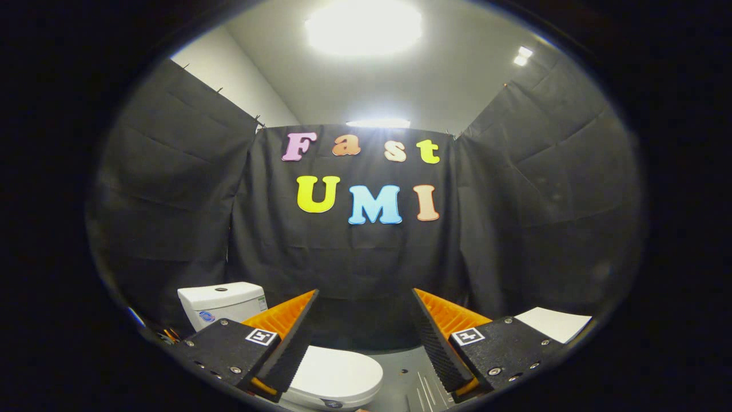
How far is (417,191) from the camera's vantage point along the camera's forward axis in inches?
50.95

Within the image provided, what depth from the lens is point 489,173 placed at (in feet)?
3.116

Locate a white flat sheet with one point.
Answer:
(555,323)

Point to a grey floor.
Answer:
(409, 381)

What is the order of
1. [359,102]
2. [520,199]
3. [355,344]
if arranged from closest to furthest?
[520,199] < [355,344] < [359,102]

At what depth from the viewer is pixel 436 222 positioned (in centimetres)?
121.3

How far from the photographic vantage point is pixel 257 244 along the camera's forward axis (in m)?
1.111

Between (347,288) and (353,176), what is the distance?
0.885 metres

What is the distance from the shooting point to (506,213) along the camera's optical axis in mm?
766

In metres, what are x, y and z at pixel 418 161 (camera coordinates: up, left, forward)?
(0.474, -0.374, 1.409)

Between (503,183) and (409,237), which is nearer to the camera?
(503,183)

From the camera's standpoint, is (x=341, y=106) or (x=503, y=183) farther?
(x=341, y=106)

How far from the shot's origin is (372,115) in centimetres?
290.5

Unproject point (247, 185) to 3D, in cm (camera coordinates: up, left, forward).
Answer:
(25.5, 96.6, 121.8)

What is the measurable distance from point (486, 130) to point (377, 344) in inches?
70.75

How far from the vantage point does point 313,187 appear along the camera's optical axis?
130.5 cm

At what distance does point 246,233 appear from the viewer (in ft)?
3.641

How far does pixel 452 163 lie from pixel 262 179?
151.4 cm

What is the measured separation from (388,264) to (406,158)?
3.043 feet
